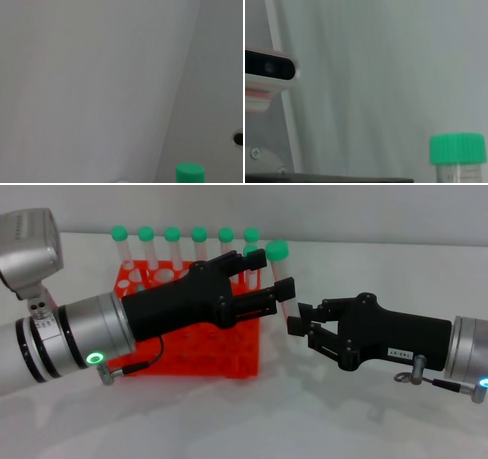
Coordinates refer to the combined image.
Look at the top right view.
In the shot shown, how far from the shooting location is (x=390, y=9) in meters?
0.99

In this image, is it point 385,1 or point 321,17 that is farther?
point 321,17

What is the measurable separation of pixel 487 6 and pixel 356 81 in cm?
52.9

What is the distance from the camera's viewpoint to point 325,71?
1.41 meters

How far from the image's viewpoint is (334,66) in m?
1.33

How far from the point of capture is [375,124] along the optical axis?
113.8cm

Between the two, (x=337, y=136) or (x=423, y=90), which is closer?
(x=423, y=90)

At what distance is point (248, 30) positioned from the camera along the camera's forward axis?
183.0 centimetres

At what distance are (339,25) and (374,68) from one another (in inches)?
8.32

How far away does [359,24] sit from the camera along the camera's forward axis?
1137 mm

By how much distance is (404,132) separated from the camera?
1.02 metres

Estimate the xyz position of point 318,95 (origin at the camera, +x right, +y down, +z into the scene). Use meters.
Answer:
(-0.146, 0.012, 1.495)

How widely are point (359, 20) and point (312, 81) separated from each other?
1.444 ft

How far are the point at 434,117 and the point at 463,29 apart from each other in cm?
18.8

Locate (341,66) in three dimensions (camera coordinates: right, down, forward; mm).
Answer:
(-66, -66, 1286)

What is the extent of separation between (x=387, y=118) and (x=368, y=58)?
14.6 centimetres

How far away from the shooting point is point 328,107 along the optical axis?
142.2cm

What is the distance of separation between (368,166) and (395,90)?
268 mm

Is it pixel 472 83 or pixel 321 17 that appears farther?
pixel 321 17

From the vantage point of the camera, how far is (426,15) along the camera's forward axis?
34.40 inches

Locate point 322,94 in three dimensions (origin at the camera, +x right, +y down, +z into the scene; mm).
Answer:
(-131, 7, 1459)
